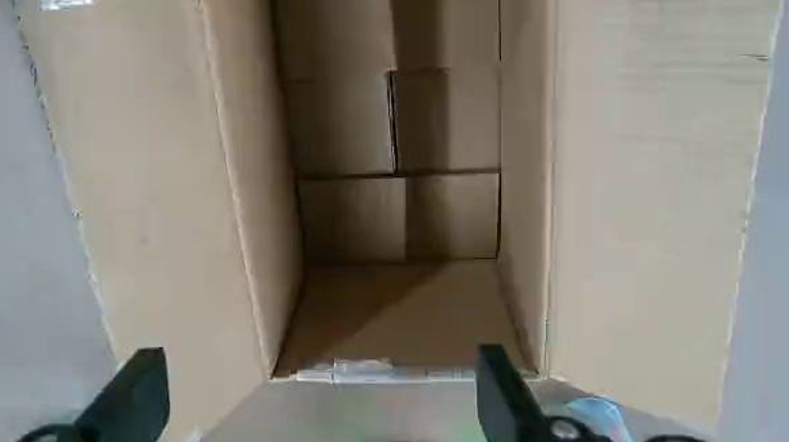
[request] What's the fingertip-to-target distance if the target is the box at <636, 23>? Tell me briefly.
[reply] 26.2 centimeters from the fingertips.
